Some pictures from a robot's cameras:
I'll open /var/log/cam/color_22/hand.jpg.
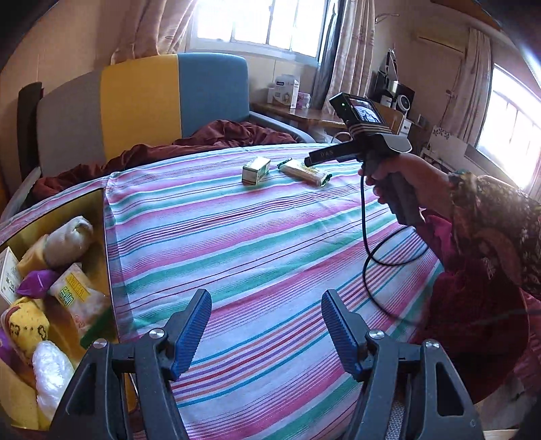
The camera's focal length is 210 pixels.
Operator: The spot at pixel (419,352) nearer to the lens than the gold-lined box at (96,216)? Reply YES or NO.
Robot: YES
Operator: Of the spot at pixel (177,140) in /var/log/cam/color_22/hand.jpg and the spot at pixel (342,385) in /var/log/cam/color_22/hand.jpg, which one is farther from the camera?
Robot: spot at pixel (177,140) in /var/log/cam/color_22/hand.jpg
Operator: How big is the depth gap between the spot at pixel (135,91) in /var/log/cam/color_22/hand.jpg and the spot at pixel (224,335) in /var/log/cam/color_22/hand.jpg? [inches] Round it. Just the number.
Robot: 17
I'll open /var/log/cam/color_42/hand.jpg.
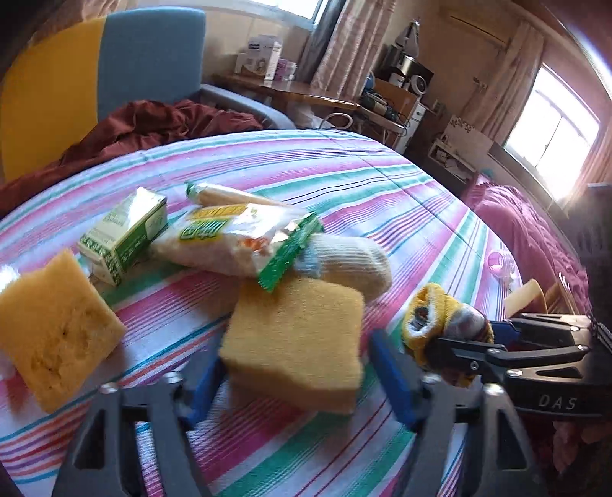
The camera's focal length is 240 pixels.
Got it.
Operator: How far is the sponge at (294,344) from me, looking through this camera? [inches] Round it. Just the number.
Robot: 4
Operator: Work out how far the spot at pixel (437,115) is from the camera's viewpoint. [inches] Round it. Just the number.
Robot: 73
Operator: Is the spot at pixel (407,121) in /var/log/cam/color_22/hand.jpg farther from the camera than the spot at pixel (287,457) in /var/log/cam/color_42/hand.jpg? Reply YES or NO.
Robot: YES
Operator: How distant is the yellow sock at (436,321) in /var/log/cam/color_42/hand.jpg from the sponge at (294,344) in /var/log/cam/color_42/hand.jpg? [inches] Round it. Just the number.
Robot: 4
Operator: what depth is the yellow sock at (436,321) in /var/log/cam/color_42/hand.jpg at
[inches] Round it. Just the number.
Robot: 5
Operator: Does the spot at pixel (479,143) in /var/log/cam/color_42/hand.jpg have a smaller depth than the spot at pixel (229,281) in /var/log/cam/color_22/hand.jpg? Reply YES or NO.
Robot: NO
